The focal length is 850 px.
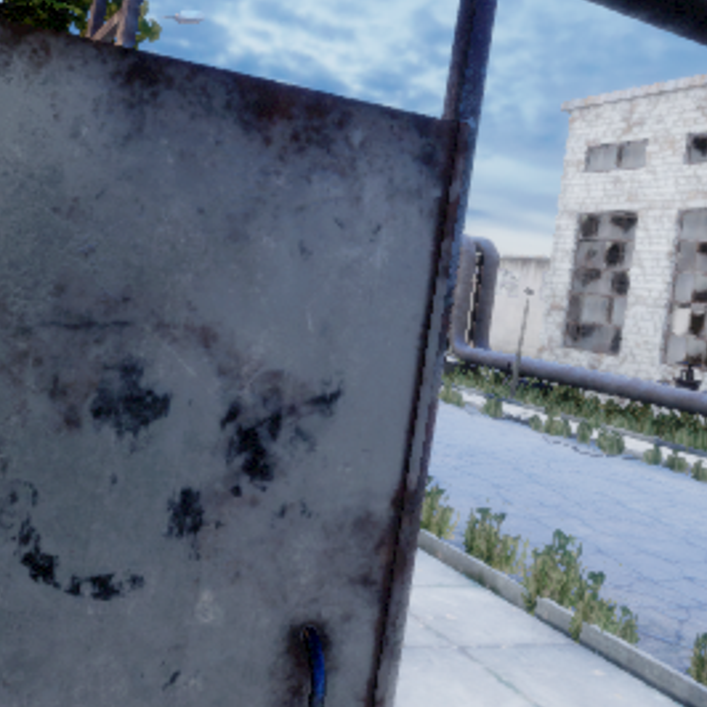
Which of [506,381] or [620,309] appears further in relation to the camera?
[620,309]

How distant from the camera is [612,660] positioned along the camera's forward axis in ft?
19.2

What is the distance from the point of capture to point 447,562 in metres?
7.35

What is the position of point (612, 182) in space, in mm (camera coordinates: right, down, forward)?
(9291, -6428, 31313)

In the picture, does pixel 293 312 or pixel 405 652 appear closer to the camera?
pixel 293 312

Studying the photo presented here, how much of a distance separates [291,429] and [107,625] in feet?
1.35

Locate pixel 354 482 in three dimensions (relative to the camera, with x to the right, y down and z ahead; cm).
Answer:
(-1, 20, 148)

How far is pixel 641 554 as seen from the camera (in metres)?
9.11

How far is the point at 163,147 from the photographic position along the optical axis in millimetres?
1310

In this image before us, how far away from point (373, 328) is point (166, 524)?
46 centimetres

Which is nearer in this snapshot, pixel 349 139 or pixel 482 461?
pixel 349 139

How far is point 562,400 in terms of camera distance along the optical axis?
2569 cm

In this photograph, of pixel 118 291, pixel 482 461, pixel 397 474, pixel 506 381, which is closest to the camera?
pixel 118 291

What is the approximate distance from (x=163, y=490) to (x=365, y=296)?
456mm

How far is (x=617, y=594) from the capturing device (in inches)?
295

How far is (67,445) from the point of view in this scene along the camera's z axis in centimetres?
131

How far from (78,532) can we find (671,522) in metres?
10.8

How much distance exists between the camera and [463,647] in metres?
5.61

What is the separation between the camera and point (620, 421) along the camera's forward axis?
22045mm

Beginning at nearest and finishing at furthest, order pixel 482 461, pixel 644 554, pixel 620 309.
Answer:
pixel 644 554
pixel 482 461
pixel 620 309

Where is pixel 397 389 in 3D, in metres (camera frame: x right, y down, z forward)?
(0.07, 0.05, 1.49)

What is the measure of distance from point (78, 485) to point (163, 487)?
13 centimetres

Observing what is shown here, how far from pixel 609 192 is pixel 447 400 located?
13.9 meters
